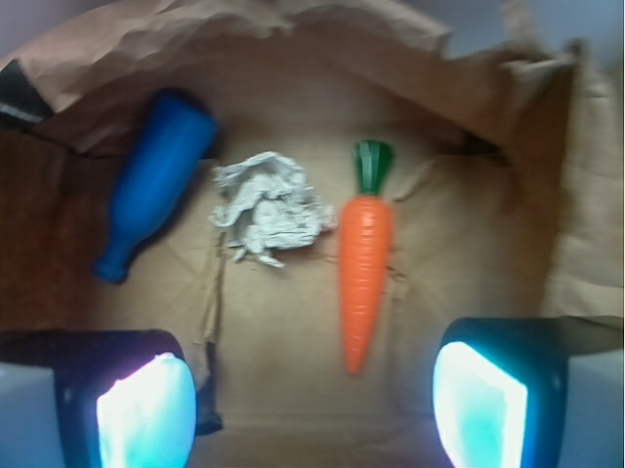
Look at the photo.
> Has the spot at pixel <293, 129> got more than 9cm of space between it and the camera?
yes
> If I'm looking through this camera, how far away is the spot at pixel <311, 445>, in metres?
The camera is 0.180m from the spot at pixel <311, 445>.
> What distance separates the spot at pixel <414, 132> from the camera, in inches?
Roughly 7.4in.
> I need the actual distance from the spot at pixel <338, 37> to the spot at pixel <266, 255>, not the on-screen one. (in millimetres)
Looks like 104mm.
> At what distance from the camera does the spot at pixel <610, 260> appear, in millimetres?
Maybe 84mm.
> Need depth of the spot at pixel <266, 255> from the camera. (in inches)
I'd estimate 6.5in.
